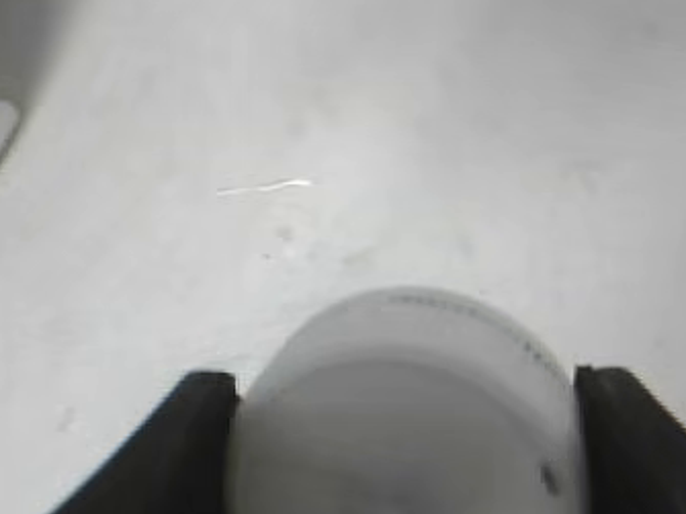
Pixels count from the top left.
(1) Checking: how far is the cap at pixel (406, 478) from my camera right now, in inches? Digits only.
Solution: 3.8
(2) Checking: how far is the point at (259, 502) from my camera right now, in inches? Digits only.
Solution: 4.0
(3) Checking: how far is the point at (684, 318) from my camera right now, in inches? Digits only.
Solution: 8.6
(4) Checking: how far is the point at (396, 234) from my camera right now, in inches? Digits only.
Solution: 8.8
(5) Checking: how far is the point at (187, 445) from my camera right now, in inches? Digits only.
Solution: 3.9
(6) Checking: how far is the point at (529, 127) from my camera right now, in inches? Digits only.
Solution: 8.3
